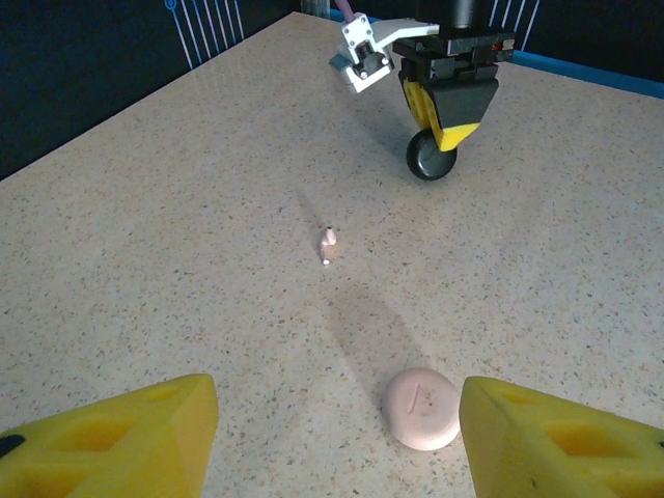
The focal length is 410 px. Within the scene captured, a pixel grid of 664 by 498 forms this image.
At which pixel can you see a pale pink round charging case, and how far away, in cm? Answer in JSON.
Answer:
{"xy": [420, 409], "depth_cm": 24.2}

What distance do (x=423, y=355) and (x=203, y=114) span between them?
1.278ft

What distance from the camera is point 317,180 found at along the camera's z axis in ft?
1.342

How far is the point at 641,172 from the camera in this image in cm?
39.9

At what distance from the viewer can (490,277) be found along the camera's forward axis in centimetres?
32.6

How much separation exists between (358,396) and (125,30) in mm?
491

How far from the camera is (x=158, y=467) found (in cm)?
6.4

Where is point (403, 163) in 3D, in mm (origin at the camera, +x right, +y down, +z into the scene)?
(74, -89, 421)

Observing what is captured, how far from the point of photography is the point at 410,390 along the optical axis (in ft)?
0.819

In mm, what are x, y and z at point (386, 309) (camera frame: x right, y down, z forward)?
(42, 47, 310)

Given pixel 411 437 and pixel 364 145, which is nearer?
pixel 411 437

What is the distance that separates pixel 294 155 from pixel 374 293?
19.4 cm

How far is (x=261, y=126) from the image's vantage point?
0.475m

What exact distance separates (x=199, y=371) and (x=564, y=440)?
25.9 centimetres

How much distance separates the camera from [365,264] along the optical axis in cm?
34.0

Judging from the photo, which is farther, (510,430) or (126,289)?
(126,289)

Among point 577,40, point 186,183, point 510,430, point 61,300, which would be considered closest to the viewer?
point 510,430

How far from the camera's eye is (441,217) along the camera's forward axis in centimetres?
37.0
